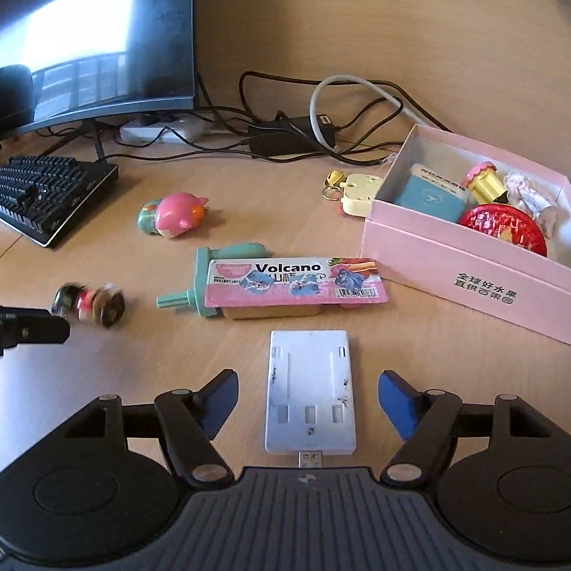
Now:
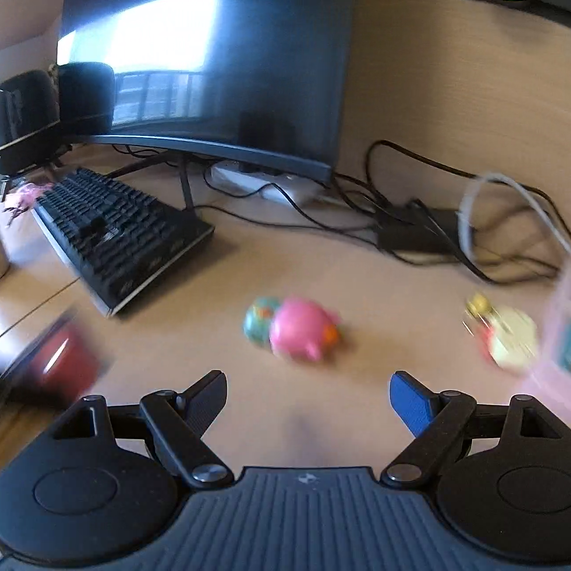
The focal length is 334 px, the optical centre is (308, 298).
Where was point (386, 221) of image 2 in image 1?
[255, 133]
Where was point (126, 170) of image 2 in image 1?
[51, 150]
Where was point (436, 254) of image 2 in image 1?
[303, 152]
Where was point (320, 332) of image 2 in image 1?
[190, 211]
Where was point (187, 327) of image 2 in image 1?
[101, 240]
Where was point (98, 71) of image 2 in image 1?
[15, 73]
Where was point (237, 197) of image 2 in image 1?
[142, 146]
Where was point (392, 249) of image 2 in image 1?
[265, 155]
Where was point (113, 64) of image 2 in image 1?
[28, 64]
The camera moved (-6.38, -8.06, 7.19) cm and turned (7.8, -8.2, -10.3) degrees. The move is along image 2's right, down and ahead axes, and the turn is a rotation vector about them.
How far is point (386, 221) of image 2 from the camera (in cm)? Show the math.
Same point in image 1: (255, 133)
Lens distortion: too large to triangulate
Depth ≈ 36.0 cm
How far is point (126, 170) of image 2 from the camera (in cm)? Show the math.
Same point in image 1: (51, 150)
Lens distortion: too large to triangulate
Depth ≈ 52.3 cm
